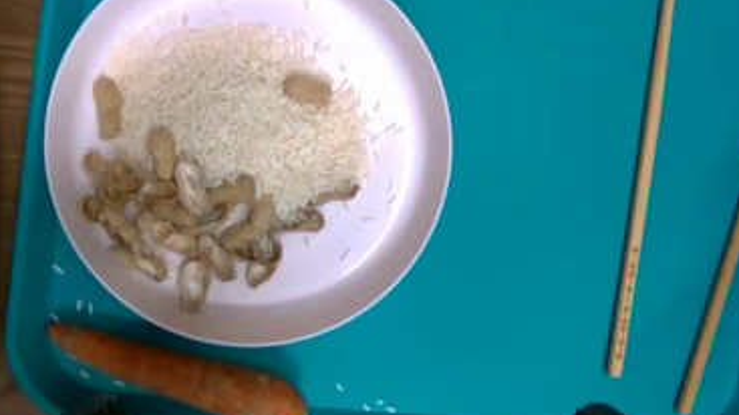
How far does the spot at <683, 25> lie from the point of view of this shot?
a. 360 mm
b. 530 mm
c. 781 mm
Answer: a
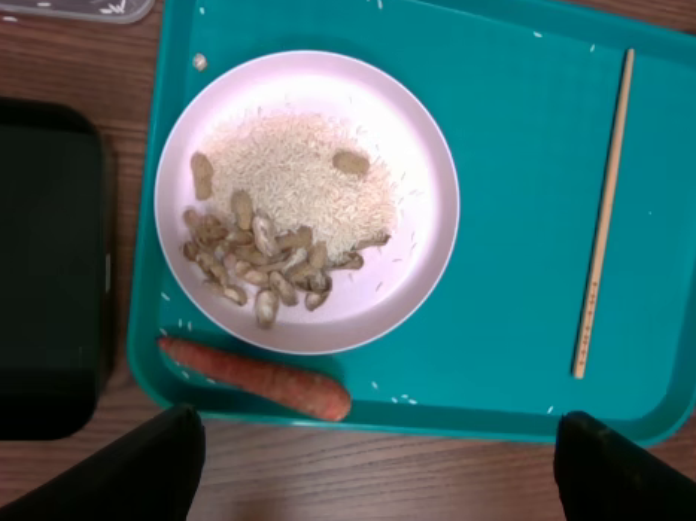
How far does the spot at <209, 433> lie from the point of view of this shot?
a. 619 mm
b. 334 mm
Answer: b
